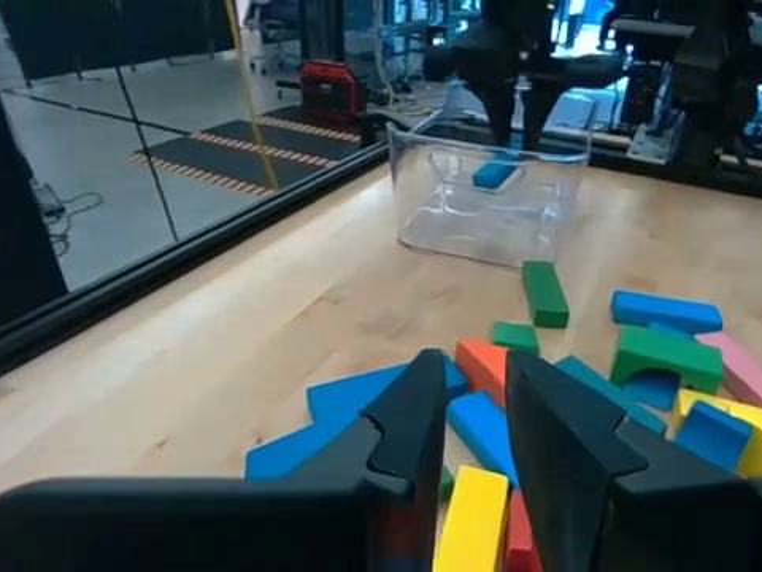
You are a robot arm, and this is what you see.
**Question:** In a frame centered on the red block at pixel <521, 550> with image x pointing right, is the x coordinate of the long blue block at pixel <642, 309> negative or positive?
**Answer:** positive

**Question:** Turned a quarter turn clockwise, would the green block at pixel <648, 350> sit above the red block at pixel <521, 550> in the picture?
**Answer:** no

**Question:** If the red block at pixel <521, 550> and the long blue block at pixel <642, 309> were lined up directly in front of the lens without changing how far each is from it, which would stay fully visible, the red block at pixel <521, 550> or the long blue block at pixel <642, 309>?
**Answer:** the red block

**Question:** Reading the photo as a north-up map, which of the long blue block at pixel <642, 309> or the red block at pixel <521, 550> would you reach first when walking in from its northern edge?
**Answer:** the long blue block

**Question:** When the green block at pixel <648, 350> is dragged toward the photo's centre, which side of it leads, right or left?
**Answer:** left

